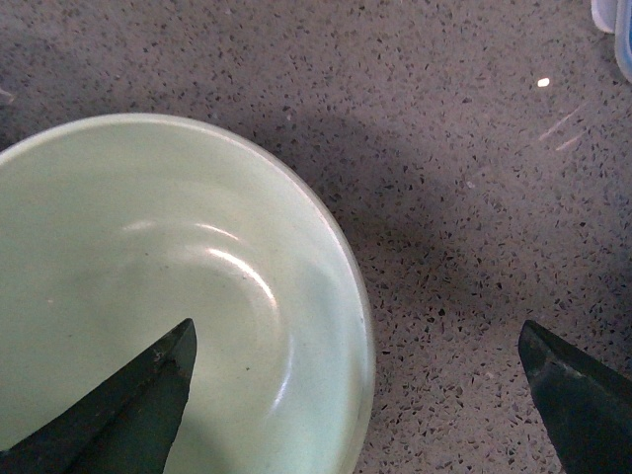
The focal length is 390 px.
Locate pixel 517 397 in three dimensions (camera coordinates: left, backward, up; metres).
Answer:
(-0.078, -0.152, -0.061)

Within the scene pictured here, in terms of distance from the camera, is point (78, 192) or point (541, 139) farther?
point (541, 139)

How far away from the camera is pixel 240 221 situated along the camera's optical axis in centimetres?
14.6

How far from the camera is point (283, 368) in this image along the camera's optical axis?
151 mm

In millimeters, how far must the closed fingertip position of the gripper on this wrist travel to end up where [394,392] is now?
67

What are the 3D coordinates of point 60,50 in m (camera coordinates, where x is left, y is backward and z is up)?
(0.114, -0.173, 0.085)

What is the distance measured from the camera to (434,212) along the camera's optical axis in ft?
0.529

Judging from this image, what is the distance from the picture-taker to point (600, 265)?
157 millimetres

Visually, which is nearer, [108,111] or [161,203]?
[161,203]

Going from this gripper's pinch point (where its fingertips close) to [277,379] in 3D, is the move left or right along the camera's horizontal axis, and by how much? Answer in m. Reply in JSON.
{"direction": "left", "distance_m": 0.023}

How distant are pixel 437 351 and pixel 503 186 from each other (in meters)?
0.073

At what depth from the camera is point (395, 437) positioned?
0.151 metres

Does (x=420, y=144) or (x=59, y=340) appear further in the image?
(x=420, y=144)

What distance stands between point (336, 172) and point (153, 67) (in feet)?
0.305

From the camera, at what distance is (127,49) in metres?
0.173

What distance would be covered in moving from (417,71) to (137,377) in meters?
0.157

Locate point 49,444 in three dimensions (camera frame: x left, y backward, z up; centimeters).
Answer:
(4.1, -6.0, -3.1)

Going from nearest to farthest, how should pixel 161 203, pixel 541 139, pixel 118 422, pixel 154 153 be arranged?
pixel 118 422 → pixel 154 153 → pixel 161 203 → pixel 541 139

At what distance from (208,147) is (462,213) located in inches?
4.11

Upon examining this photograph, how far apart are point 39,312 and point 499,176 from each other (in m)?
0.183

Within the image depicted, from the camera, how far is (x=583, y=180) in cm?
16.2

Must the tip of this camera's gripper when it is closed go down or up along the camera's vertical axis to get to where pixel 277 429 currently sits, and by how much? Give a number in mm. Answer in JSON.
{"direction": "down", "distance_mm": 45}

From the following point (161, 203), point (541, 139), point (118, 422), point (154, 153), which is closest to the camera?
point (118, 422)

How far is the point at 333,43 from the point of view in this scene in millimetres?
171

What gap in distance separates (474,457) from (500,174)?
113mm

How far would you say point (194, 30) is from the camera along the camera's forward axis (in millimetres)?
173

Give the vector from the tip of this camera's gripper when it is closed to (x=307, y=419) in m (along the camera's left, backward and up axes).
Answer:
(0.011, -0.029, -0.036)
